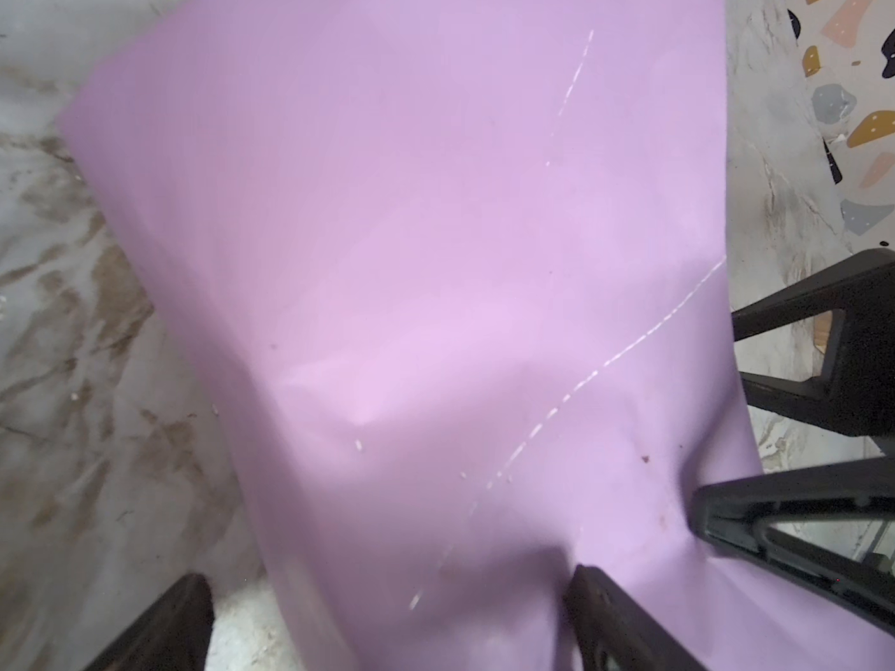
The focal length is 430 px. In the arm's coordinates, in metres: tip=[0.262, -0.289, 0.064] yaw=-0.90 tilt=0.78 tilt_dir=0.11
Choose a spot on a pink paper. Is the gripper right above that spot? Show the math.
Pink paper: at (402, 171)
Going straight down, the gripper lands at: (388, 604)
Offset right in the image ≈ -0.012 m, after correcting for the viewing angle (in raw pixels, the point is right of the landing spot)
Offset up in the image ≈ 0.077 m
Image right, in the arm's axes = (cos(yaw), sin(yaw)) = (cos(-0.90), sin(-0.90)) = (0.622, -0.783)
Image up, in the arm's axes = (-sin(yaw), cos(yaw)) = (0.783, 0.622)
Move = offset right × image right + offset up × image up = -0.012 × (0.622, -0.783) + 0.077 × (0.783, 0.622) = (0.053, 0.057) m
New position = tip + move = (0.262, -0.289) + (0.053, 0.057) = (0.315, -0.232) m
Length of the move = √(0.053² + 0.057²) = 0.078 m
Lined up (within 0.02 m)? 0.078 ≥ 0.02, so no
